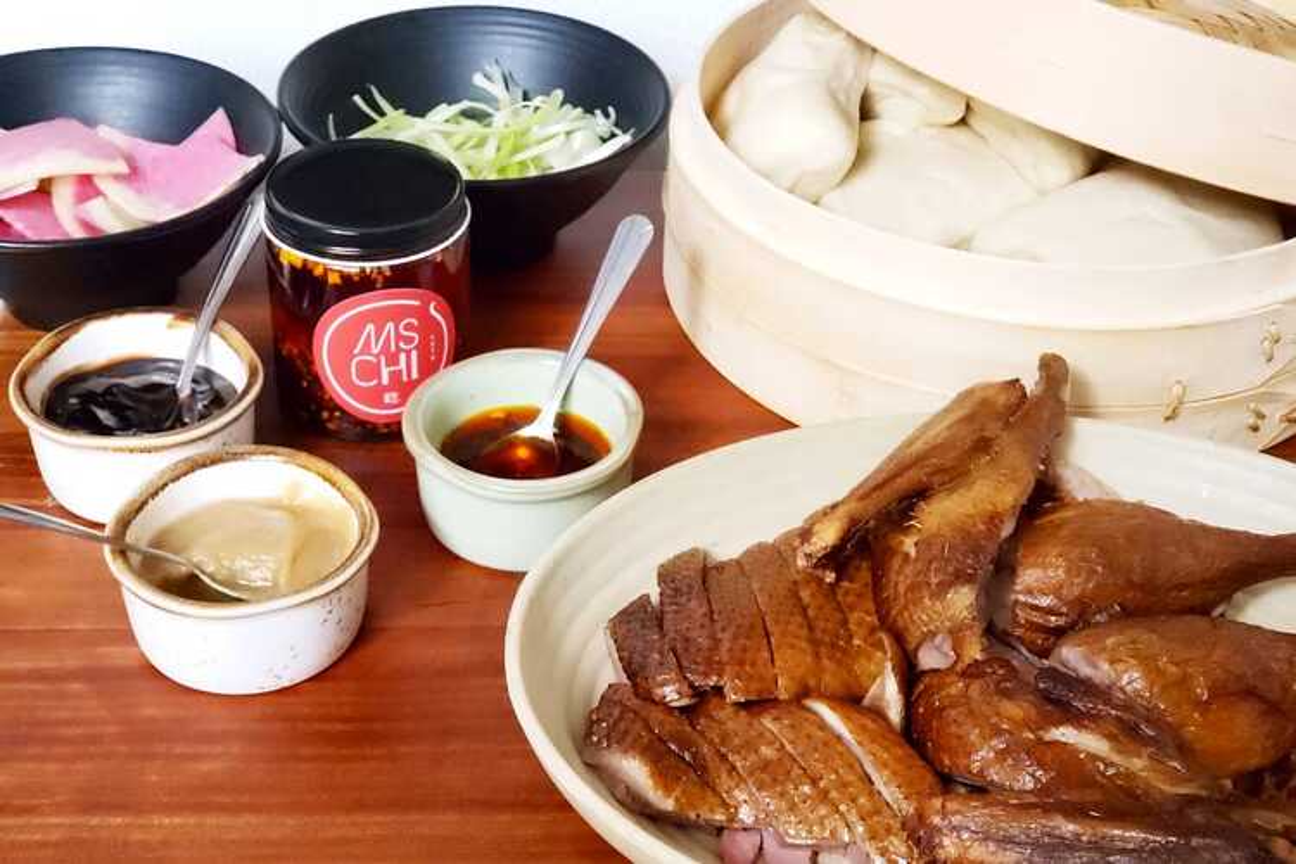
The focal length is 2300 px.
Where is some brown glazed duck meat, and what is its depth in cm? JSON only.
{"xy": [1039, 740], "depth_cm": 64.9}
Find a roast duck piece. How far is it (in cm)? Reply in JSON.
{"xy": [757, 635], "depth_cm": 68.8}
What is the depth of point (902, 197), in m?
0.823
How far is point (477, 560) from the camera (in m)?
0.769
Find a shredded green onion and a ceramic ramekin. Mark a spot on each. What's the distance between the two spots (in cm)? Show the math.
Shredded green onion: pixel (498, 130), depth ≈ 90.0 cm
Ceramic ramekin: pixel (242, 626), depth ≈ 69.2 cm
Offset in the image plane ≈ 18.8 cm
Depth offset = 90.0 - 69.2 = 20.8 cm
Distance = √(offset in the image plane² + depth offset²) = √(18.8² + 20.8²) = 28.0 cm
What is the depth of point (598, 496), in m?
0.757
